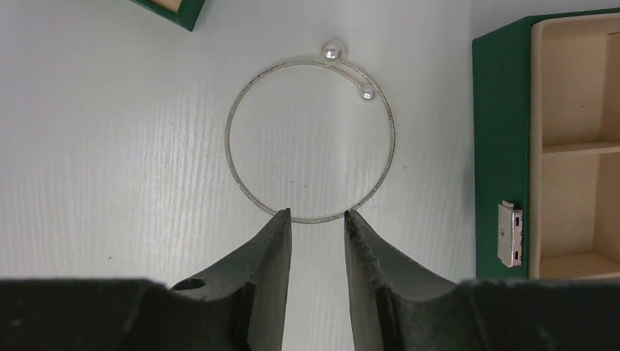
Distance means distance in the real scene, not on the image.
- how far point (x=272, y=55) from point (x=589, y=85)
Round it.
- about 21 centimetres
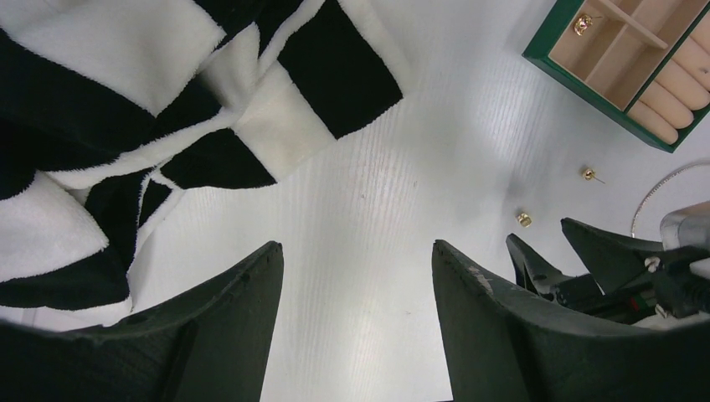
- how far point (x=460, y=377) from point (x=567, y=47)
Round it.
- about 25 centimetres
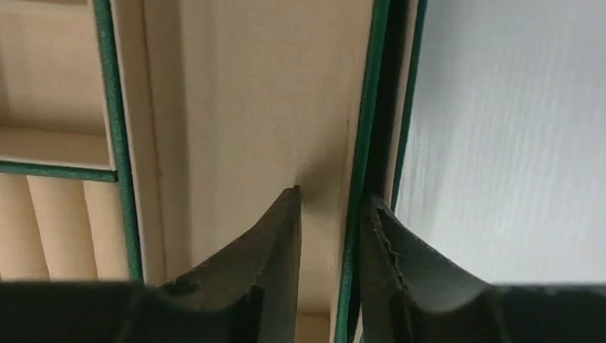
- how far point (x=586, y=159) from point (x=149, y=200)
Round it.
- about 17 centimetres
